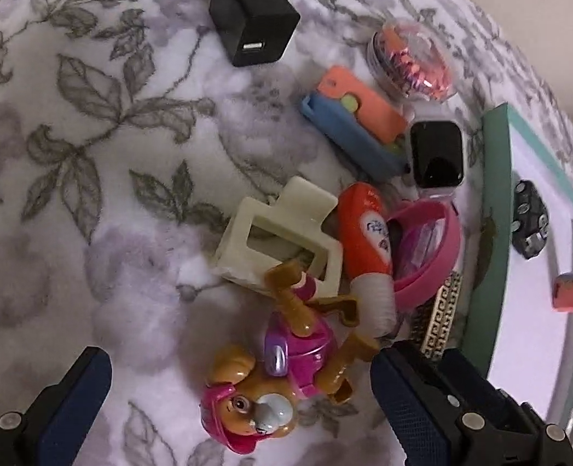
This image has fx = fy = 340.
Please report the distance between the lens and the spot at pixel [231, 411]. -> 11.2 cm
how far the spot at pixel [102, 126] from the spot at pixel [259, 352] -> 13.4 cm
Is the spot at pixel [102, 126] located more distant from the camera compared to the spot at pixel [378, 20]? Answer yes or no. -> No
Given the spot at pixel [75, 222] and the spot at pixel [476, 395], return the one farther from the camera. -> The spot at pixel [476, 395]
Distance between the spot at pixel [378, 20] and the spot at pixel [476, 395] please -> 27.6 cm
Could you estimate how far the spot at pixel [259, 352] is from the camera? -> 15.1 cm
